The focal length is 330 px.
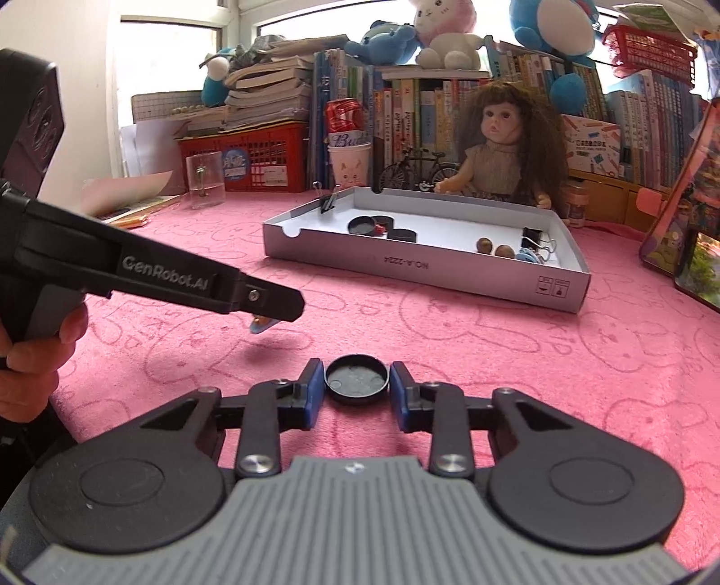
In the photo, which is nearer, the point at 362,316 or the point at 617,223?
the point at 362,316

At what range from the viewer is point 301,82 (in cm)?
58.1

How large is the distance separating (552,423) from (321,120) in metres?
0.67

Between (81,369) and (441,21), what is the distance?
2.586 feet

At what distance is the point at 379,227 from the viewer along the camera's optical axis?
38.3cm

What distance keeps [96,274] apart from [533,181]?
1.690 feet

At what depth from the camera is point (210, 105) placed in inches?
27.74

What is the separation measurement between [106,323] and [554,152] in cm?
57.0

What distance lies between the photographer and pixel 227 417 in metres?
0.09

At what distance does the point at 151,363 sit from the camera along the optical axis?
0.18m

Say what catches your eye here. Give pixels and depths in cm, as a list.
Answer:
- black cap (357, 380): 15.6 cm

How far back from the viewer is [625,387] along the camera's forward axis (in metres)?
0.15

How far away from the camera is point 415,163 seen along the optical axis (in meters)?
0.60

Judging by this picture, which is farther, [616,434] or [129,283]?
[616,434]

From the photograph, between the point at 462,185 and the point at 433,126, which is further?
the point at 433,126

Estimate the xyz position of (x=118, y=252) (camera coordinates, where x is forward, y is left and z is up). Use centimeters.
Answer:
(8.5, 7.4, 1.1)

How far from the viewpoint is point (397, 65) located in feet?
1.94

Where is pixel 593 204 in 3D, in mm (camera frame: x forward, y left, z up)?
(463, -411, 142)
